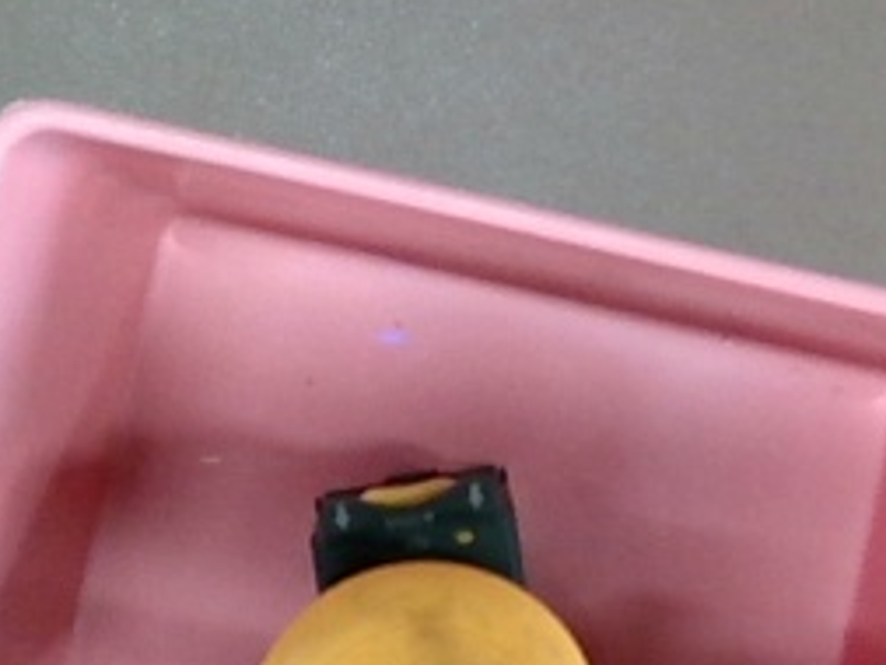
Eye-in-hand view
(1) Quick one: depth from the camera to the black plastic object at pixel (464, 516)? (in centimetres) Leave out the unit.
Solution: 18.5
